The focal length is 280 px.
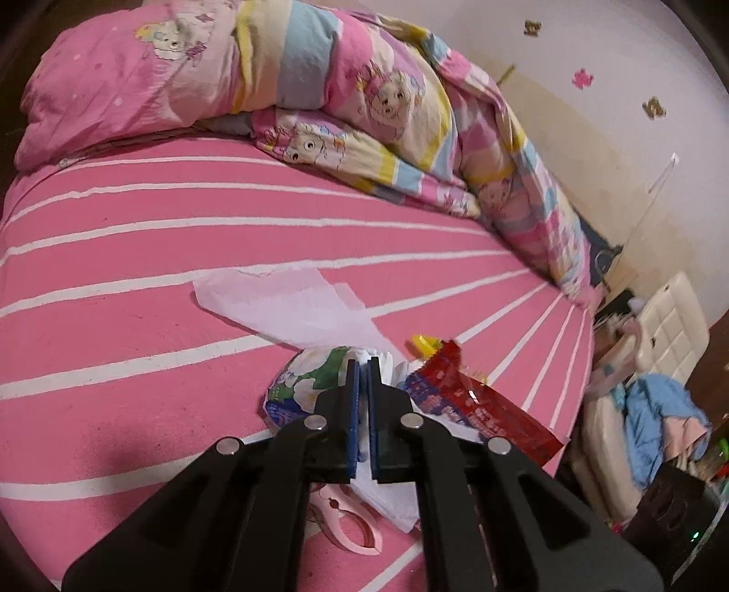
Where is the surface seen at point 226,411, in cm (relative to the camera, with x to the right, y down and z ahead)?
(-8.6, 7.2, 15.2)

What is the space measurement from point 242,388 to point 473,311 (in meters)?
0.337

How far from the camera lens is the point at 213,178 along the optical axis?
27.8 cm

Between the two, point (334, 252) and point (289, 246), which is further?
point (334, 252)

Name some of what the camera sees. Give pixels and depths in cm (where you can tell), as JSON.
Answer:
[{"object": "pink plastic clip", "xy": [351, 523], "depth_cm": 14.2}, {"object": "white tissue sheet", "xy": [291, 305], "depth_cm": 22.4}, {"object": "pink pillow", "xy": [114, 91]}, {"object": "folded cartoon quilt", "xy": [364, 105], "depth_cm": 34.8}]

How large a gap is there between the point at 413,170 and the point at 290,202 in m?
0.250

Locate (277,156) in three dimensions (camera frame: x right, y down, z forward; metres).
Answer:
(-0.125, -0.209, 0.367)

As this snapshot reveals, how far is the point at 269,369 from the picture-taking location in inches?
7.36

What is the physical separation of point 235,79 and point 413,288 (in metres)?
0.370

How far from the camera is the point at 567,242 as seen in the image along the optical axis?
0.691 m

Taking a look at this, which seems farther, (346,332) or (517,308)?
(517,308)

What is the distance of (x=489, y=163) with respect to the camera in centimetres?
55.0

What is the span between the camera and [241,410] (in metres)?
0.158

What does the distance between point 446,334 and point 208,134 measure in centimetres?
44.5

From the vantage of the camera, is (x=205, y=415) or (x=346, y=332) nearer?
(x=205, y=415)

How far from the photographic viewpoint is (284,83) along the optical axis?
28.8 centimetres

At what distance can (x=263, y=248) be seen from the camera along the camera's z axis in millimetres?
254

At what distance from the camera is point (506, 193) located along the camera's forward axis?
0.613m
